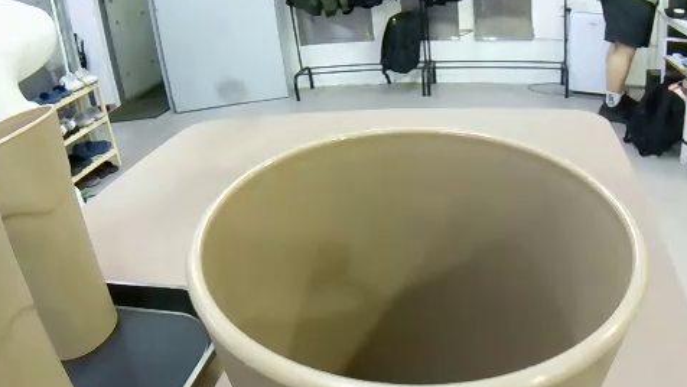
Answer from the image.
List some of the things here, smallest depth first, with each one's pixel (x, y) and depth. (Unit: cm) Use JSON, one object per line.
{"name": "black backpack", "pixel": [654, 127], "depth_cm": 248.2}
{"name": "black backpack", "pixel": [401, 41], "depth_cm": 348.7}

